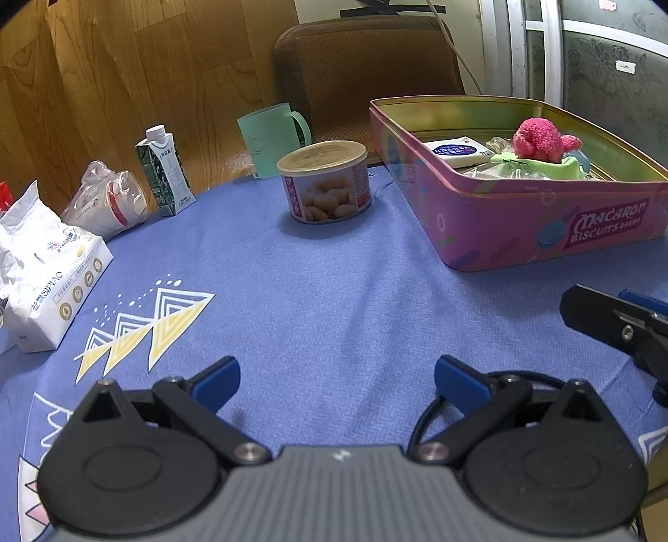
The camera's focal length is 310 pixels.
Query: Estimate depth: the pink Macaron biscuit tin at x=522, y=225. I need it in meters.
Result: ~0.176 m
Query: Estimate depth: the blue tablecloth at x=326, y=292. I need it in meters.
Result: ~0.206 m
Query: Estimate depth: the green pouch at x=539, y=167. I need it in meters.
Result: ~0.221 m
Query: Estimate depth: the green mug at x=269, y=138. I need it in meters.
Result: ~0.386 m
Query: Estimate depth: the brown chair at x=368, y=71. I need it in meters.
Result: ~0.440 m
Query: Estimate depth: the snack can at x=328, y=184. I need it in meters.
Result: ~0.251 m
